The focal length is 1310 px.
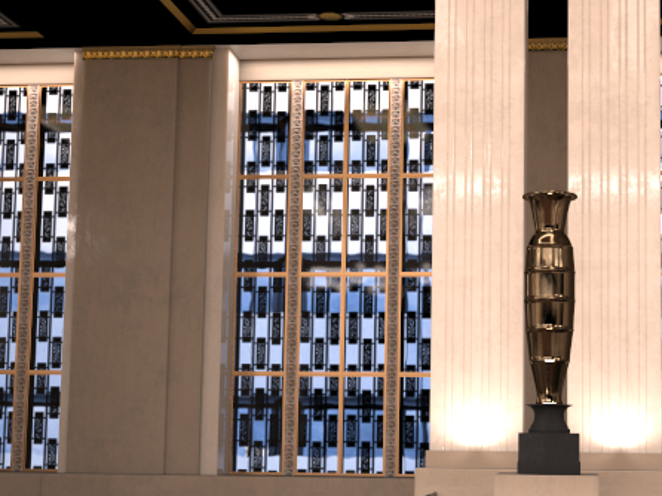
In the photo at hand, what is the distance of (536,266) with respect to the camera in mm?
8417

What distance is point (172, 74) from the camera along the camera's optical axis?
17.8 meters

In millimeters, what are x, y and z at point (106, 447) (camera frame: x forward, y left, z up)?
(17189, 2901, -2599)

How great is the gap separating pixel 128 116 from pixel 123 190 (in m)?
1.00

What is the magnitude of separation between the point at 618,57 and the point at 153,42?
904 centimetres

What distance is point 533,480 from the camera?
8.02m

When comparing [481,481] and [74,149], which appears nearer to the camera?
[481,481]

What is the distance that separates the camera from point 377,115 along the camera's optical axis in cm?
1785

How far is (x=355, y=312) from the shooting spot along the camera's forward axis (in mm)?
17506

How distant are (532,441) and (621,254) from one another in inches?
83.7

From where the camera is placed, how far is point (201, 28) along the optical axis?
57.4 ft

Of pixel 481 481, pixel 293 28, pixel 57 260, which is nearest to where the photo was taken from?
pixel 481 481

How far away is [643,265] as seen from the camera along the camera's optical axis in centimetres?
966

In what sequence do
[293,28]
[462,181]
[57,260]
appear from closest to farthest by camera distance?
[462,181] → [293,28] → [57,260]

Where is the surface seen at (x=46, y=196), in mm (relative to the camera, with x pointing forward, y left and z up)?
(18565, 3906, 693)

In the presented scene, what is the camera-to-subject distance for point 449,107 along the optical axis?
10120 mm

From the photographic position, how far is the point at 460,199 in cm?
999

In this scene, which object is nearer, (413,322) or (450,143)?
(450,143)

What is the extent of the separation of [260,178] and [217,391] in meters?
2.99

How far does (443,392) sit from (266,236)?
8370mm

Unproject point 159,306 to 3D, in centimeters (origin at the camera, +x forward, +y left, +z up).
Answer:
(1734, 222, -78)

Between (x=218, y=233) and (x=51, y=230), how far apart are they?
2601 mm
